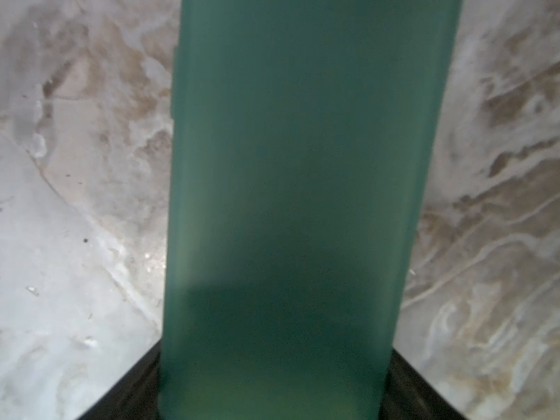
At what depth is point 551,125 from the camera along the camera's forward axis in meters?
0.086

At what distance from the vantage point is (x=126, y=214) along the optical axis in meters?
0.092

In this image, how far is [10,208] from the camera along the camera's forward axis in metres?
0.092

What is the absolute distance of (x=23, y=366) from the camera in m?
0.101

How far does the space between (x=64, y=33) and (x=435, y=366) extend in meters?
0.187

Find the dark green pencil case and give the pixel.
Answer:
[306, 182]

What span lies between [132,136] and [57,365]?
100 mm

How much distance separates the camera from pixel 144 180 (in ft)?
0.294

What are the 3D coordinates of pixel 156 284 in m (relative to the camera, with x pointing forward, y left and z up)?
(0.095, 0.051, -0.028)

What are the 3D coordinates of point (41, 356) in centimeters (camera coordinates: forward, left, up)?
(10.0, 10.5, -6.0)

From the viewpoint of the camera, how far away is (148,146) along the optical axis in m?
0.088

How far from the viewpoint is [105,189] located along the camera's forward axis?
3.56 inches

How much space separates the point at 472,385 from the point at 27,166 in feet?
0.648

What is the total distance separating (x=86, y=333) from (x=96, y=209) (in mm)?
51

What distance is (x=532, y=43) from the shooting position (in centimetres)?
8.2
